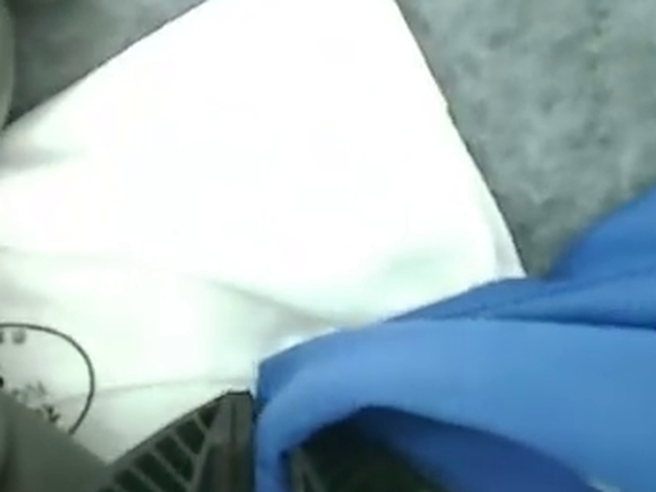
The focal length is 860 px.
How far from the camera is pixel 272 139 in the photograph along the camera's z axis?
0.117 metres

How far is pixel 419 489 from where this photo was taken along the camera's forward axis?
10.2 cm

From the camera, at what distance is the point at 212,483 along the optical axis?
10.9 cm

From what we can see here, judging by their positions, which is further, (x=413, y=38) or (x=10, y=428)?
(x=413, y=38)

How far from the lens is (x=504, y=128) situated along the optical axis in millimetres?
128

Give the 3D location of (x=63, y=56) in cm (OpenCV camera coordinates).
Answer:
(-3.8, -2.7, 12.5)

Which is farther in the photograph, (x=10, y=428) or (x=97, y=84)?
(x=97, y=84)

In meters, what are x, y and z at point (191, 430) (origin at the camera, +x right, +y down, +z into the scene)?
(-0.018, 0.025, 0.114)

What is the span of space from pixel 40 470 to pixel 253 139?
5.0cm

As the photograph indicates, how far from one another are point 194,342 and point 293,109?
35mm

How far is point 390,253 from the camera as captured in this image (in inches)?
4.58

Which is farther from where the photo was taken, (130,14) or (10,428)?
(130,14)

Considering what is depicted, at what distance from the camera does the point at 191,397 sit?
0.118 metres

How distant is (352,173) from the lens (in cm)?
11.6

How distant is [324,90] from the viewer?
117 mm

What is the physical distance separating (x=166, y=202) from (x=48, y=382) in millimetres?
29

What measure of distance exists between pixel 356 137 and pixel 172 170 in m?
0.025

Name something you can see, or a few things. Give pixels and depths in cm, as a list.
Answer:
- white shirt (221, 217): 11.6 cm
